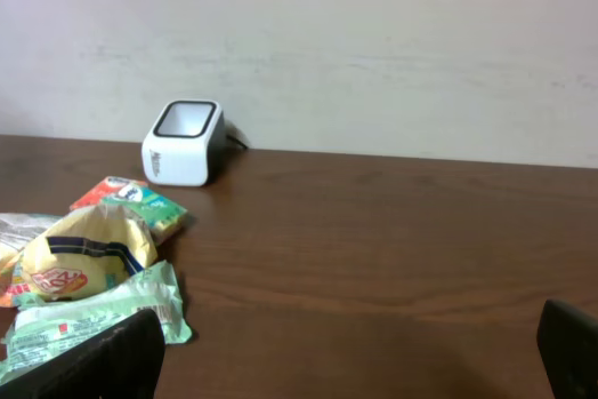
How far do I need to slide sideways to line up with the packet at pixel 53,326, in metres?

The side-to-side move that centers the gripper on the packet at pixel 53,326 is 0.209 metres left.

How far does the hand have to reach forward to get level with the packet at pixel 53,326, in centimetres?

The approach depth from the fingertips to the packet at pixel 53,326 is about 13.0 centimetres.

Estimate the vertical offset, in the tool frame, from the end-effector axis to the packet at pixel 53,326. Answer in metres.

The up/down offset of the packet at pixel 53,326 from the tool axis, in gripper coordinates, is 0.118 metres down.

